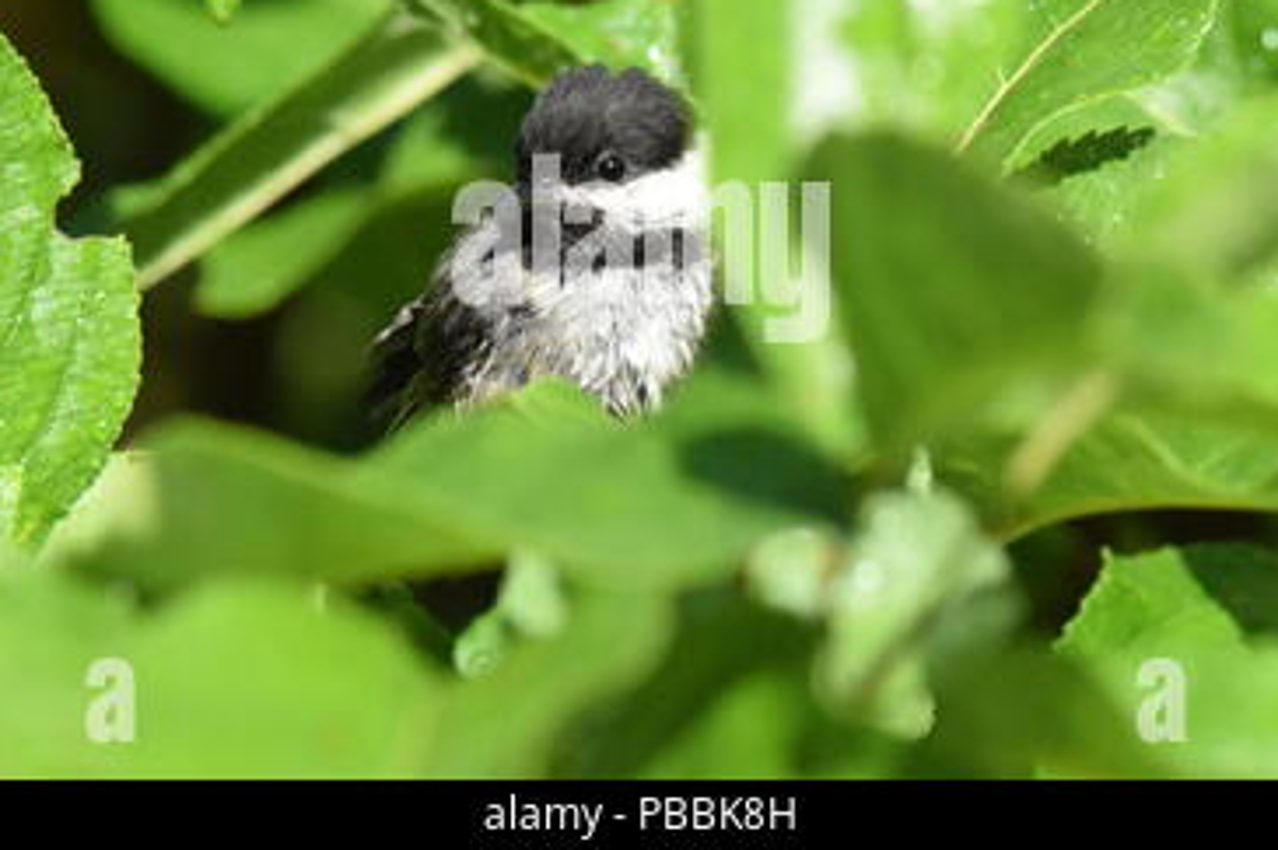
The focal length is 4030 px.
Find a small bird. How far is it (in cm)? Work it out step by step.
Pixel: (568, 264)
Edge pixels: (393, 428), (688, 113)
Size in the image = sqrt((688 - 393)**2 + (428 - 113)**2) = 432 px
Physical size ~ 4.9 cm
Depth = focal length * physical size / size in the image = 4030 * 4.9 / 432 = 45.7 cm
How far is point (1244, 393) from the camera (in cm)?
24.0
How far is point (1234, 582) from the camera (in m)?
0.324
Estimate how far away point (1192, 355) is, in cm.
23.6
